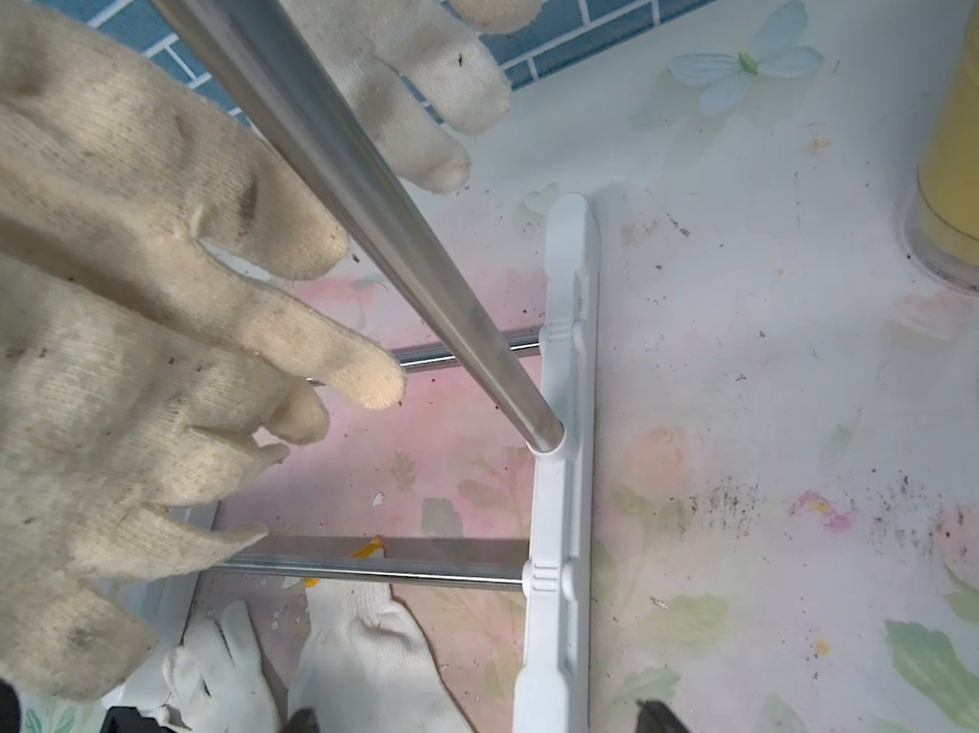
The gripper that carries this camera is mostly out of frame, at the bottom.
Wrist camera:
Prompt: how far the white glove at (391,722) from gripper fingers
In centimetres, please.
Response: 28.3

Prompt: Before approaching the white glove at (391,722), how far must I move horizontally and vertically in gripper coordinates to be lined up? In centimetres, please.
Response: left: 5.2 / down: 22.6

